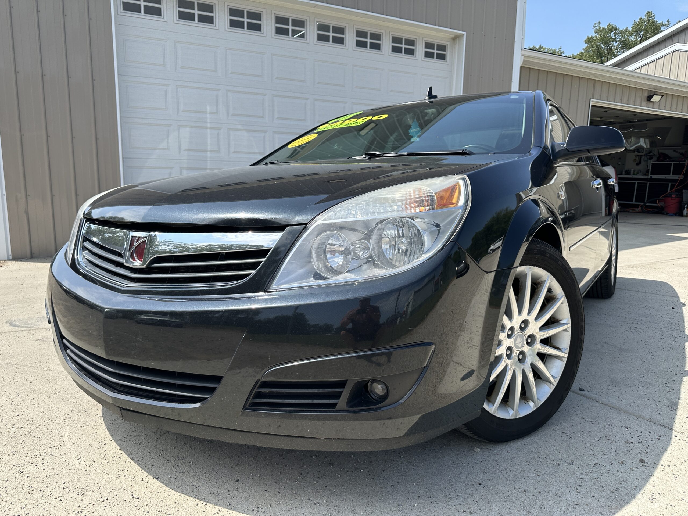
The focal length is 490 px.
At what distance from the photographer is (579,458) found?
1701 mm

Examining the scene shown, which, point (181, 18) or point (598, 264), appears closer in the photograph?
point (598, 264)

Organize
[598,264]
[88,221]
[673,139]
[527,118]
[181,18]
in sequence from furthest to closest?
1. [673,139]
2. [181,18]
3. [598,264]
4. [527,118]
5. [88,221]

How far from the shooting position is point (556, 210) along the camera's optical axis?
202 centimetres

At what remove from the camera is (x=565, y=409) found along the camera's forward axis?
6.74ft

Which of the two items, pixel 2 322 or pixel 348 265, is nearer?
pixel 348 265

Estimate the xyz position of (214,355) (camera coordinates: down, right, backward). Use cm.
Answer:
(26, -35, -132)

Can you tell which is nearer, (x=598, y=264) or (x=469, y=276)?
(x=469, y=276)

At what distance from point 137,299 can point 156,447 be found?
69 cm

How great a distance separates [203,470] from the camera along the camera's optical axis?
165 centimetres

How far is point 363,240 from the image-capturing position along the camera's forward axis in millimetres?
1357

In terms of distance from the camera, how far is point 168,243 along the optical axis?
1.46 meters

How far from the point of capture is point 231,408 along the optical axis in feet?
4.40

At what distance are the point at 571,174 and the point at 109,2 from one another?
16.6ft

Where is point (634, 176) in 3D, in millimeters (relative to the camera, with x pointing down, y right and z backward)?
(-2772, 9828, -16688)

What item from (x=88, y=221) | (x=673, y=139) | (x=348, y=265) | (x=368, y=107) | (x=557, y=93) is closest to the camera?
(x=348, y=265)

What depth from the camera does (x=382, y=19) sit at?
661cm

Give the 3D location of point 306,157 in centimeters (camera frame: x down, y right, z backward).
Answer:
(-51, -19, -249)

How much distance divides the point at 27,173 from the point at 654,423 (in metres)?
5.75

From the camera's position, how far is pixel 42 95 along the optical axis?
5.07 metres

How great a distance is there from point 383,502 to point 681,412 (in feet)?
4.54

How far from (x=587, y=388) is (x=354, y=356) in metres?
1.52

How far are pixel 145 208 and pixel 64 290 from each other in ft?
1.37
